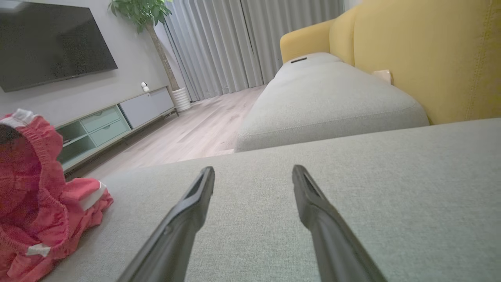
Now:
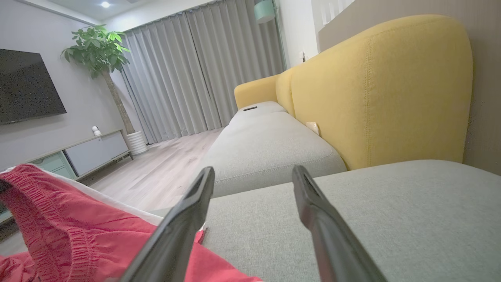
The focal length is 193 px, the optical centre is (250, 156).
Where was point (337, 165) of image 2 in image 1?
[420, 120]
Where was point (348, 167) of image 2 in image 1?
[432, 123]
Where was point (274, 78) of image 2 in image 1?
[329, 24]
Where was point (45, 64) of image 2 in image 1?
[95, 19]
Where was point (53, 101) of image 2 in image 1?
[105, 56]
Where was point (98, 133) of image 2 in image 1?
[146, 89]
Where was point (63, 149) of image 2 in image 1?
[118, 103]
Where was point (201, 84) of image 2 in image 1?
[243, 35]
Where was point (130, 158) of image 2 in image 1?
[176, 114]
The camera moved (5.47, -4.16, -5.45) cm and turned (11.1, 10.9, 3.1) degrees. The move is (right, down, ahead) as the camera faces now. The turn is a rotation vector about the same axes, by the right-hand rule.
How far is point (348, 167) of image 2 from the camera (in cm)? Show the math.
Same point in image 1: (432, 123)
Lens distortion: too large to triangulate
Depth ≈ 64.7 cm
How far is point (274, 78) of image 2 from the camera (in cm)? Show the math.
Same point in image 1: (329, 24)
Lens distortion: small
Without the rotation = (329, 24) rotated by (-11.1, -10.9, -3.1) degrees = (278, 75)
Disparity in x = 278 - 274 = 4 px, too small to triangulate
Depth ≈ 272.2 cm
